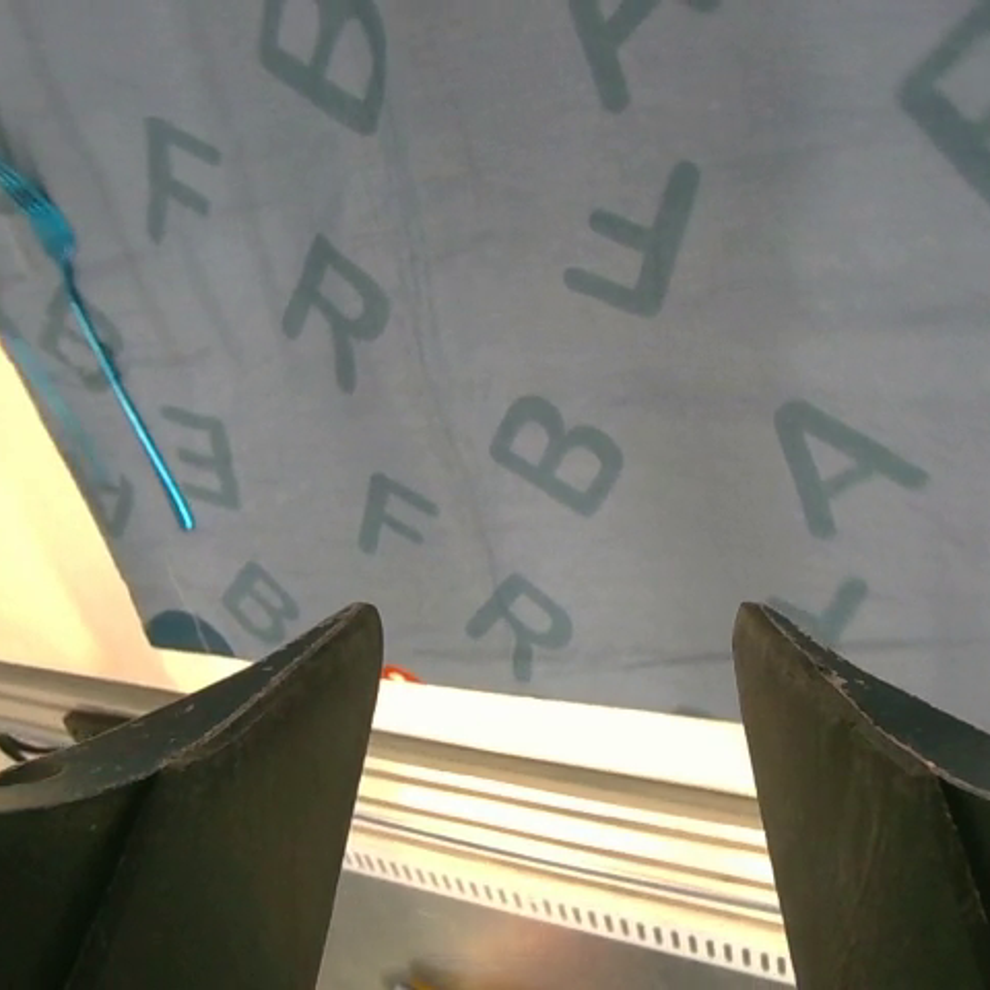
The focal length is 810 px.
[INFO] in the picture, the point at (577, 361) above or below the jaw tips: above
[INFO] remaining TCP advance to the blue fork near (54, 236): 27.2 cm
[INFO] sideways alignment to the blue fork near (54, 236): left 25.1 cm
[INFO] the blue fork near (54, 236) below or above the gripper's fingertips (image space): above
